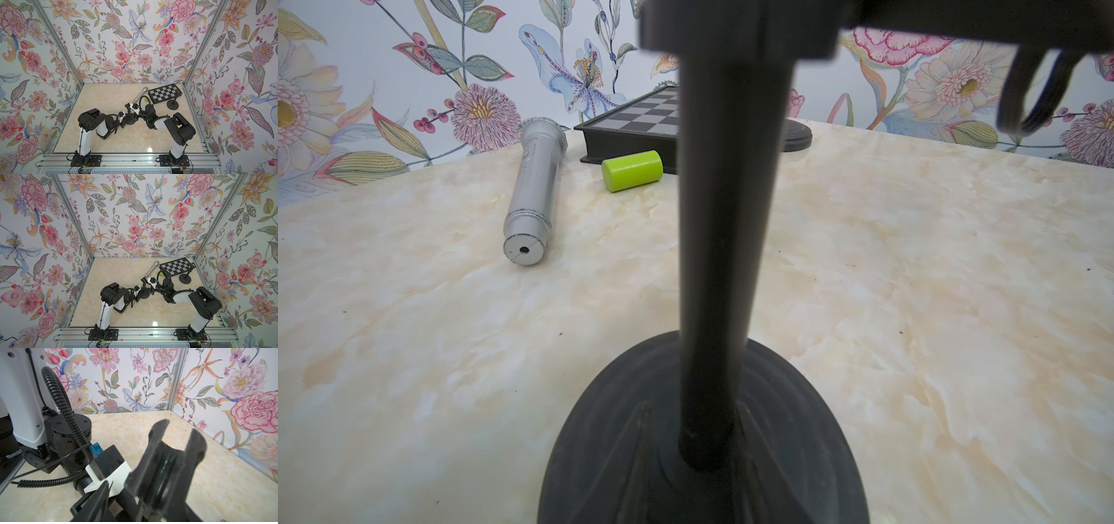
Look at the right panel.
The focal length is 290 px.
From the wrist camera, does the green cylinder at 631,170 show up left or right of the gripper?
left
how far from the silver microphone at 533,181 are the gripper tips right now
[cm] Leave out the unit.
23.5
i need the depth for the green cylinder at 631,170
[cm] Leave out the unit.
30.1
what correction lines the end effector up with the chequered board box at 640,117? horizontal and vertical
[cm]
left by 6.9, up by 6.4
